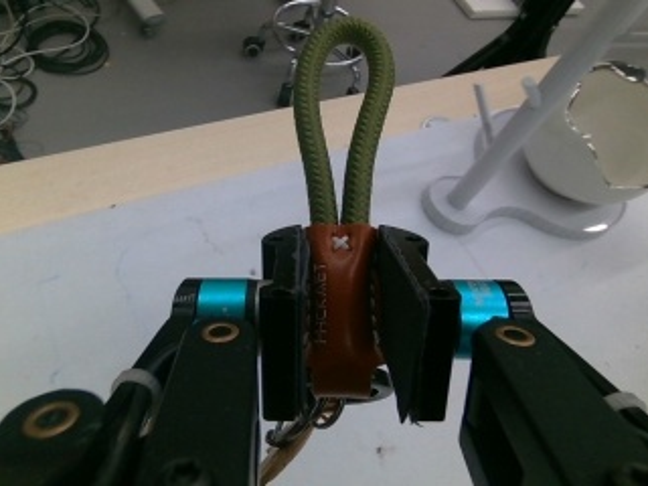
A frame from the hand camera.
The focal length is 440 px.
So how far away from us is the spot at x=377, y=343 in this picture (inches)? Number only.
3.9
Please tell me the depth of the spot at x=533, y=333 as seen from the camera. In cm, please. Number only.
7.2
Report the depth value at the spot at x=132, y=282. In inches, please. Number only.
12.3
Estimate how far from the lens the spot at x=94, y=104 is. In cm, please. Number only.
118.9
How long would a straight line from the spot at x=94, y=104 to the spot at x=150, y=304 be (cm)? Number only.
111.2
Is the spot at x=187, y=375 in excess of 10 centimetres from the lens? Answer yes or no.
no
